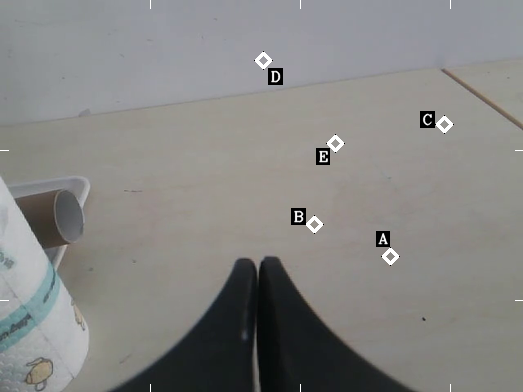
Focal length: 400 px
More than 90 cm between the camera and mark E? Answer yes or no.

No.

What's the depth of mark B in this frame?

39.8 cm.

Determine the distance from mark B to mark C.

26.0 cm.

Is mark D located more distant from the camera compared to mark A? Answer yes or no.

Yes.

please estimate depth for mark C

53.3 cm.

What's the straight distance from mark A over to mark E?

20.7 cm.

